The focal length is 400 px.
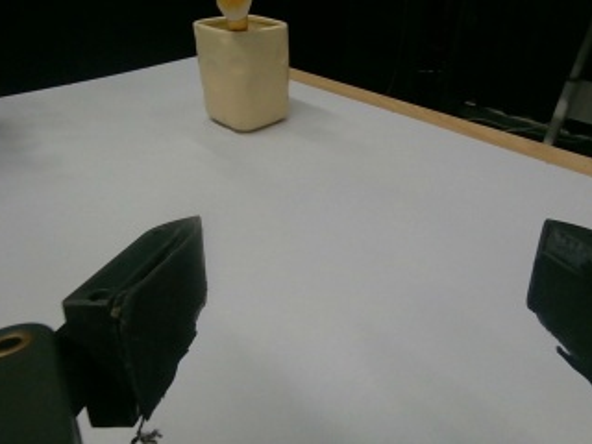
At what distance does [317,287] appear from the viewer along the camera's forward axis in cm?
27.4

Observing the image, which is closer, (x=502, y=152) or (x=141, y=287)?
(x=141, y=287)

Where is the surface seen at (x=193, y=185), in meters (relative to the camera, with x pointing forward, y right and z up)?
(0.381, -0.094, 0.033)

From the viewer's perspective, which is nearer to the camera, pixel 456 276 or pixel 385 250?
pixel 456 276

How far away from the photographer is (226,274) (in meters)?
0.286

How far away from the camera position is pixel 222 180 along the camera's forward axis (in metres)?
0.389

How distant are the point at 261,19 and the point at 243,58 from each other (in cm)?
8.4

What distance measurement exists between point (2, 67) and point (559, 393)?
78.2cm

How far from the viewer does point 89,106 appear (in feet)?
1.777

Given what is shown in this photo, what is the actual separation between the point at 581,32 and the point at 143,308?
2262 mm

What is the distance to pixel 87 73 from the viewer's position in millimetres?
713

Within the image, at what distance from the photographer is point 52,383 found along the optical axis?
0.182ft

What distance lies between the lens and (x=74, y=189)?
0.378 m

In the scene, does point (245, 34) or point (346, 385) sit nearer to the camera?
point (346, 385)

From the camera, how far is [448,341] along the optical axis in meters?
0.235

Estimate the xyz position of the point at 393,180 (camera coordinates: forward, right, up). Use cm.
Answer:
(38.6, 9.5, 4.1)

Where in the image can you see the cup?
[243,71]

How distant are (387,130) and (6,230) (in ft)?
1.268
